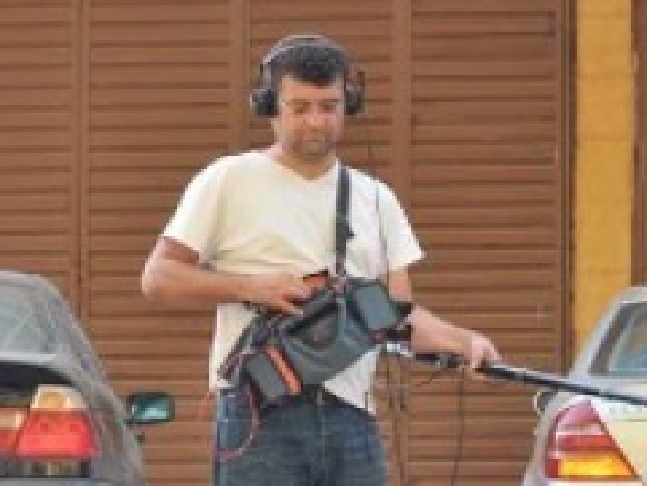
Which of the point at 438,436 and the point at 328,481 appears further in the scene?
the point at 438,436

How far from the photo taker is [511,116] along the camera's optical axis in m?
15.8

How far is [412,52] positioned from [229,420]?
8.17 meters

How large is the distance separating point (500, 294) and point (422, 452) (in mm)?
858

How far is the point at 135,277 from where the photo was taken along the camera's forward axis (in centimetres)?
1589

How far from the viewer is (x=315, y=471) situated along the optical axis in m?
7.76

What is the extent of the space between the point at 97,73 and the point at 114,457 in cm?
512

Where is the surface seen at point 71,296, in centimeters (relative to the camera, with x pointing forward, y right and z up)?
(1594, -124, -26)

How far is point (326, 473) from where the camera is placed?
7777mm

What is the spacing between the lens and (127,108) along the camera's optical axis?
1594 centimetres

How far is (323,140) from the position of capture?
7795mm

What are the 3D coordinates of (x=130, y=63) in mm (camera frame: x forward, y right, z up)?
(15939, -949, 883)

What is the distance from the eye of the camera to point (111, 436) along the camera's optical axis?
438 inches

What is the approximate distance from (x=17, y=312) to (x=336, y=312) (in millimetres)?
4384

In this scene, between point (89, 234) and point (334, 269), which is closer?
point (334, 269)

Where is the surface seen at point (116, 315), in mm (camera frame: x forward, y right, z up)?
(15937, -1015, -356)

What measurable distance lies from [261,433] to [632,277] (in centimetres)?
820

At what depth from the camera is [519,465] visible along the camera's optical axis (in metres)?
15.7

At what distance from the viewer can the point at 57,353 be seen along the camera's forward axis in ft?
37.2

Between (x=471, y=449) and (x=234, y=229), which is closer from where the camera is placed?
(x=234, y=229)

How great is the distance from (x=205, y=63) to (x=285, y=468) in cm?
834
